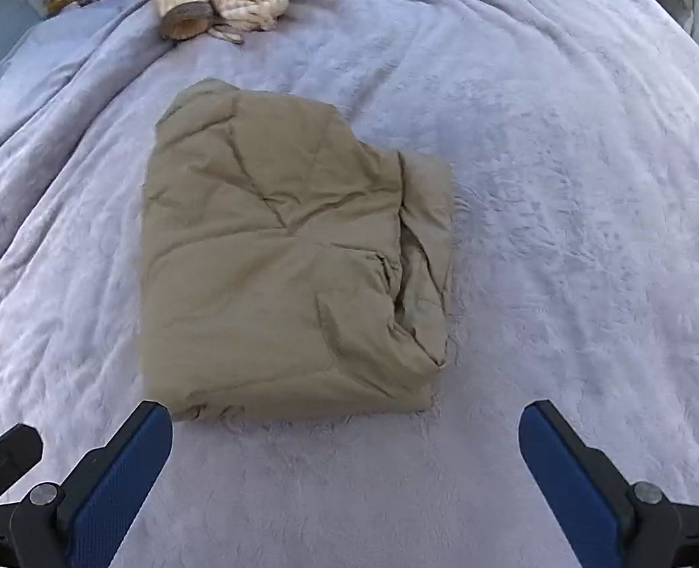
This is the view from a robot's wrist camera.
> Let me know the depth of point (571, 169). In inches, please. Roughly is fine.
17 inches
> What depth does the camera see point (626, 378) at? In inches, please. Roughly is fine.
13 inches
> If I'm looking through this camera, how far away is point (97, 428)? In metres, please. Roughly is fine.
0.38 metres
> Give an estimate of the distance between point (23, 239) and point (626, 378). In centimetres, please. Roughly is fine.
86 centimetres
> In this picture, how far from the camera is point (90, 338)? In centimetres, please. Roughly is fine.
44 centimetres
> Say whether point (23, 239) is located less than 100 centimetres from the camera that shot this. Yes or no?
yes
